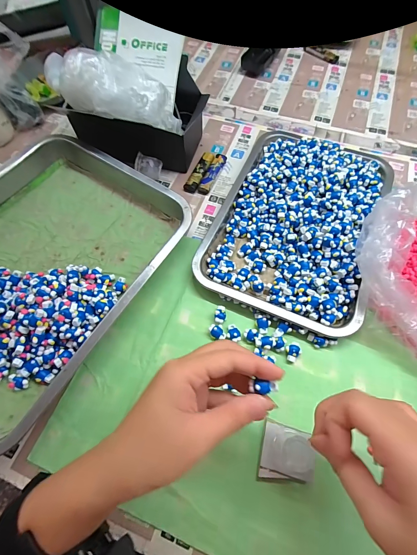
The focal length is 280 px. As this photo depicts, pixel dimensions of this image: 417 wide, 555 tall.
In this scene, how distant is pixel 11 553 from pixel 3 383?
17.8cm

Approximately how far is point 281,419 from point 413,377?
0.15m

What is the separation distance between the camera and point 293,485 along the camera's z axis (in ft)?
0.85

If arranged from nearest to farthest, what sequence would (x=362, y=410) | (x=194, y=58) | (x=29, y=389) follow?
1. (x=362, y=410)
2. (x=29, y=389)
3. (x=194, y=58)

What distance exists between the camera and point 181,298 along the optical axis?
34.7 centimetres

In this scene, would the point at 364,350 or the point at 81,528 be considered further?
the point at 364,350

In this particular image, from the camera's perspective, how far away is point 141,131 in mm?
440

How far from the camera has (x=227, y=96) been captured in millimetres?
534

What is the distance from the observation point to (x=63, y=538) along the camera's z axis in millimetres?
175

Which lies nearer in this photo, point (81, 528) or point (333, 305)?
point (81, 528)

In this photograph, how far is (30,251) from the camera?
375 millimetres

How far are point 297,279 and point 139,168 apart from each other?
27.9 cm

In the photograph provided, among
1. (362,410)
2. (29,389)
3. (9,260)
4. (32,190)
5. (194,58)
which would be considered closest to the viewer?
(362,410)

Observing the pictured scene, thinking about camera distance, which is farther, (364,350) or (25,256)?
(25,256)

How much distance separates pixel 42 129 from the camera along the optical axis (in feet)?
1.55

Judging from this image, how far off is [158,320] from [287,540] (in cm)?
24.0

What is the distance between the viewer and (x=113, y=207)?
406 mm

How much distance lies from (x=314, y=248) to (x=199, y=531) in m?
0.32

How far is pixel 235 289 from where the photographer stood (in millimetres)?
340

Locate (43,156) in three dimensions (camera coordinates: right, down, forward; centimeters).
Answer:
(-24.2, -17.8, 40.4)

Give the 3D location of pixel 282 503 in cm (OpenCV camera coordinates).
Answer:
(6.8, 20.9, 25.4)

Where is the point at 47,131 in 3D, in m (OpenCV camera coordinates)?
(-0.276, -0.251, 0.472)

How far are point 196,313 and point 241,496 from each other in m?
0.18
